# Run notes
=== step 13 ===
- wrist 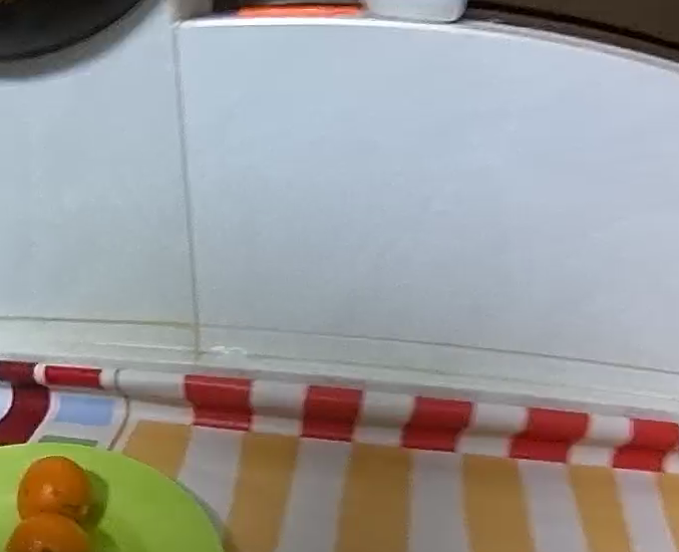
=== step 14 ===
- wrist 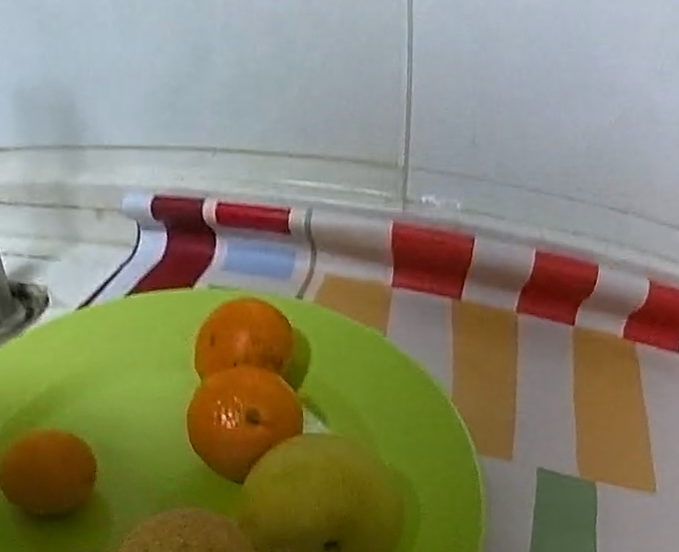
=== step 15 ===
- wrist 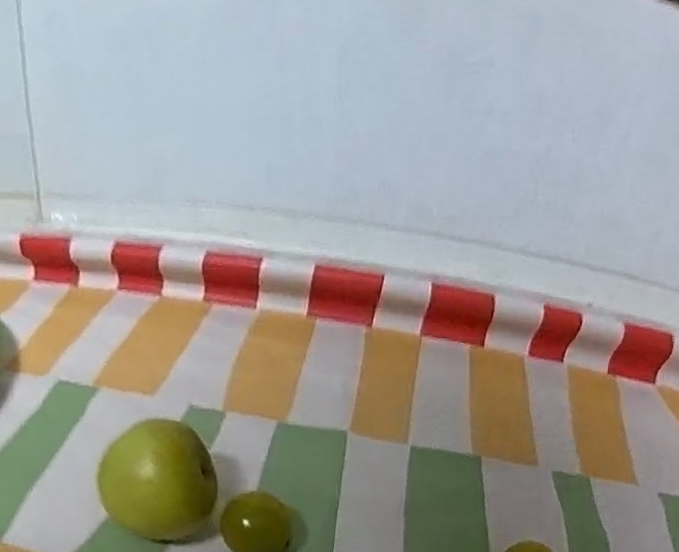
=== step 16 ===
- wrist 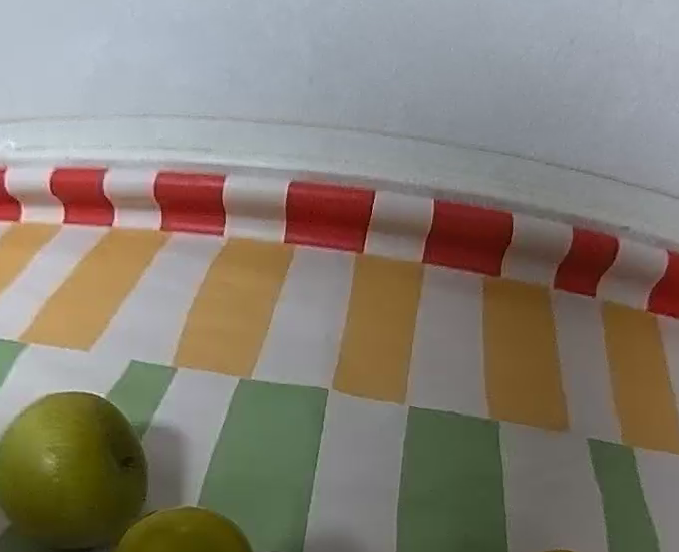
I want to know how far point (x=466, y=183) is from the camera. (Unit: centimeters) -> 32.9 cm.
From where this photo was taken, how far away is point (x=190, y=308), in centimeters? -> 28.6 cm.
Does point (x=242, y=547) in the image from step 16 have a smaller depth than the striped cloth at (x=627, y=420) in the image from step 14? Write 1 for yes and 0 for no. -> 1
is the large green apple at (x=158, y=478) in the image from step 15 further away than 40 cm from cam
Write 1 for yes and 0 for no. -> 0
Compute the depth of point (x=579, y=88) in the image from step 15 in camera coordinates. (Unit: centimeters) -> 35.4 cm.
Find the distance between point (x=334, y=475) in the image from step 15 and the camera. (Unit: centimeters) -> 28.2 cm.
